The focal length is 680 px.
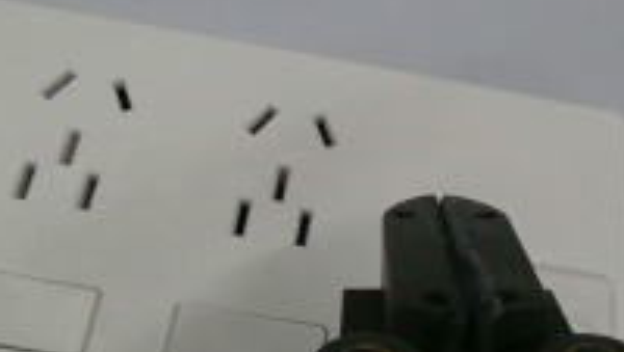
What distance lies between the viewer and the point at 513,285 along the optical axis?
0.079m

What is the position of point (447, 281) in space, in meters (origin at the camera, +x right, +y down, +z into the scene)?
(0.017, 0.013, 0.082)

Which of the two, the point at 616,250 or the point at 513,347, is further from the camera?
the point at 616,250

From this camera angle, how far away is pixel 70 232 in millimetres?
139

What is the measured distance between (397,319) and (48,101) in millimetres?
104

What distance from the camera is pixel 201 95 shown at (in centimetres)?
15.3

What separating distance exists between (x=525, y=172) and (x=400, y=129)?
0.029 meters

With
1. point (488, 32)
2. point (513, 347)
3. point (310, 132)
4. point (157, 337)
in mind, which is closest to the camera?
point (513, 347)

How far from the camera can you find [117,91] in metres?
0.154

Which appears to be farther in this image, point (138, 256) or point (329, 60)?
point (329, 60)

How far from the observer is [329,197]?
14.2cm

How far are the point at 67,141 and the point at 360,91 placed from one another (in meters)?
0.063

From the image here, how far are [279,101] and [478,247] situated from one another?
0.251ft

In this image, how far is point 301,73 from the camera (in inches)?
6.15

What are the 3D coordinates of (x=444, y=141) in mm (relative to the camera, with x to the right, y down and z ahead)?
(29, -7, 149)

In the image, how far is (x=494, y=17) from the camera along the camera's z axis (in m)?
0.195

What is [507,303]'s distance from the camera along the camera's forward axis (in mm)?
77

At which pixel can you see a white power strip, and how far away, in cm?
[120,222], 14.0 cm
